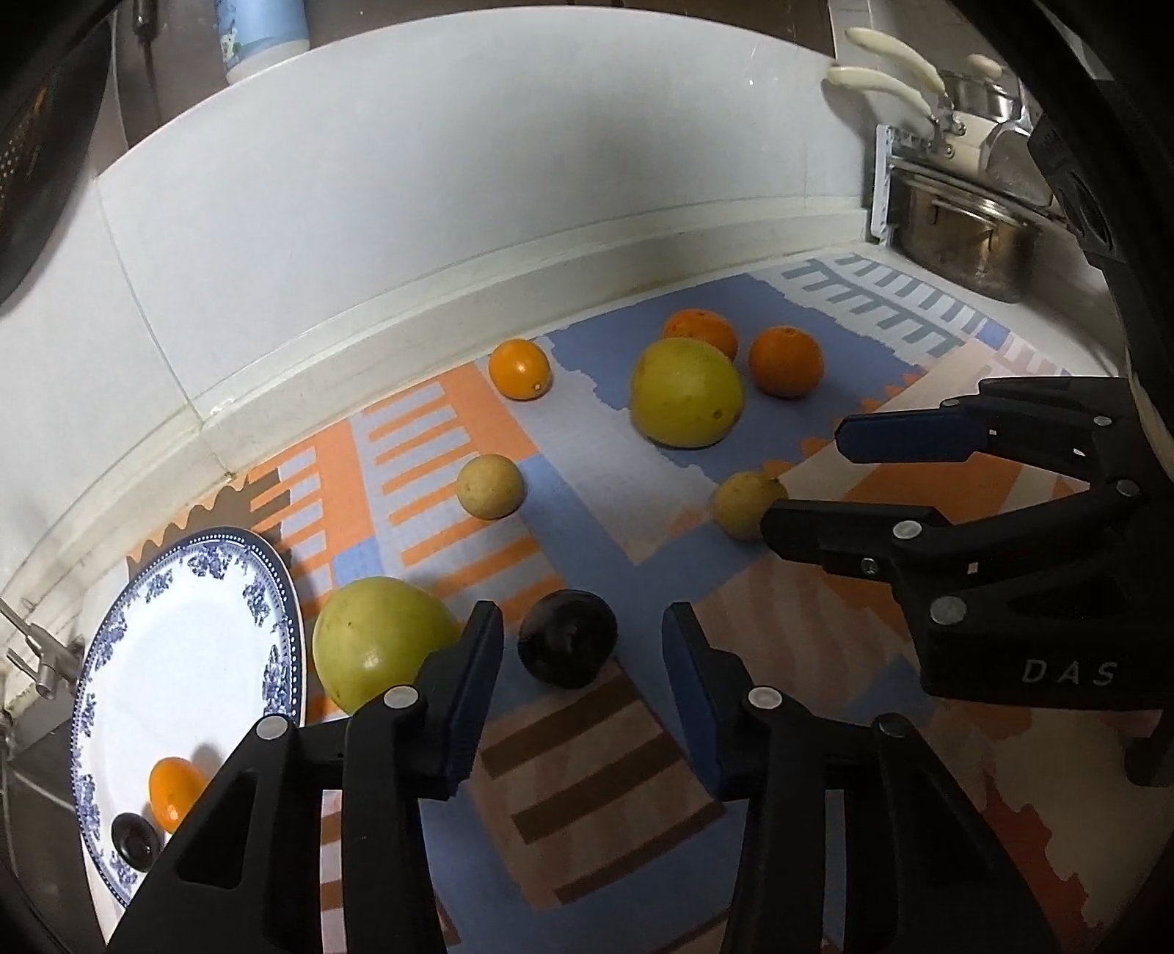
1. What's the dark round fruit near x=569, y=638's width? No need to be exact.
Around 27 mm, I'd say.
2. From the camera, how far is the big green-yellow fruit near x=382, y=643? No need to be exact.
Approximately 110 mm.
